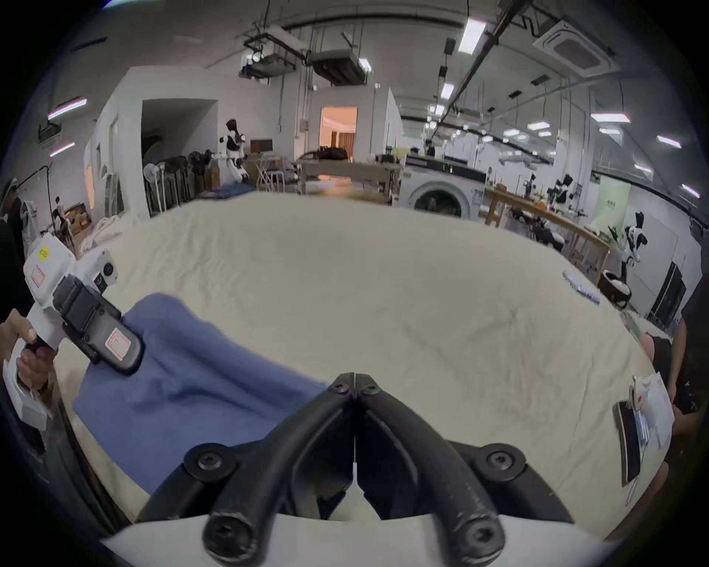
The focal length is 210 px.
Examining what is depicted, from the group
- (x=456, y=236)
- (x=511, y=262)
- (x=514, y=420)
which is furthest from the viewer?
(x=456, y=236)

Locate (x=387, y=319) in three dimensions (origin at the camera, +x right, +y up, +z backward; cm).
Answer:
(4.3, -4.8, -27.2)

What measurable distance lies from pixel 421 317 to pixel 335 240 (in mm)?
285

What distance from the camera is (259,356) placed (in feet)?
0.677

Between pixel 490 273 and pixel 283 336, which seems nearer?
pixel 283 336

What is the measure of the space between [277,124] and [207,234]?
6381 millimetres

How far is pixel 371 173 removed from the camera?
4.734 ft

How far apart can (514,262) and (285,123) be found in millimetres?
6530

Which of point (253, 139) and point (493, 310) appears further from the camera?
point (253, 139)

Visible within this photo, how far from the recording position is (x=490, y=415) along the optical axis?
15.9 centimetres

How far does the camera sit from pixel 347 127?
5291 millimetres

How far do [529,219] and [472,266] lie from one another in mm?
6445

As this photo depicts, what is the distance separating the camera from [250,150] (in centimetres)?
415.8

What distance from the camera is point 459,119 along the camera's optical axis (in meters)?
5.363

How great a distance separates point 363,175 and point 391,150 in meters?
1.409

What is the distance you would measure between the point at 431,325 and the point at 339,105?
691.2 cm

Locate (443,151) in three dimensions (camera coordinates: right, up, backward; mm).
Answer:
(3240, 4781, -6206)

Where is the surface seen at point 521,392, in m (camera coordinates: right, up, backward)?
(0.200, -0.131, -0.176)

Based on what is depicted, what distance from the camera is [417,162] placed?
1204 millimetres

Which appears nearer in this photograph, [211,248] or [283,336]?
[283,336]

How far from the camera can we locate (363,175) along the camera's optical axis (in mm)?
1468

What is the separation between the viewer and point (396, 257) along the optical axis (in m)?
0.432

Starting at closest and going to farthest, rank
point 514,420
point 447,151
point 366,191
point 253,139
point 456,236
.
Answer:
point 514,420 → point 456,236 → point 366,191 → point 253,139 → point 447,151
